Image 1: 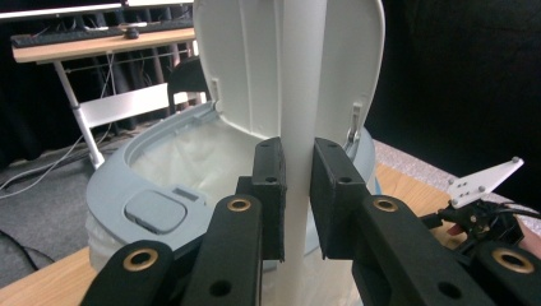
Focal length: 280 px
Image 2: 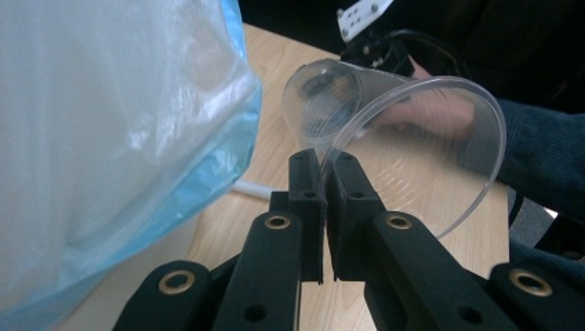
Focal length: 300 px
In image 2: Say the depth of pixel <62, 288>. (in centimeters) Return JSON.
{"result_cm": 10.7}
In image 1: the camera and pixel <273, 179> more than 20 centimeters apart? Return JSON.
{"result": false}
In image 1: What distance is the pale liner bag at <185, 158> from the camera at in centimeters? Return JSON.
{"result_cm": 29.2}
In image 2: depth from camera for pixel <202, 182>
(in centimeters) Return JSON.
{"result_cm": 13.1}
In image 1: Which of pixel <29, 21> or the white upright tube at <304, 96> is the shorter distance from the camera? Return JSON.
{"result": "white upright tube at <304, 96>"}
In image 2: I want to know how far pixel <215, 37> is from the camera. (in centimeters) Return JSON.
{"result_cm": 11.6}
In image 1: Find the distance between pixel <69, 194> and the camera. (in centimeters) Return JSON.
{"result_cm": 147.4}
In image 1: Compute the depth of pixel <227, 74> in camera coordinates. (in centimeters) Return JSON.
{"result_cm": 26.8}
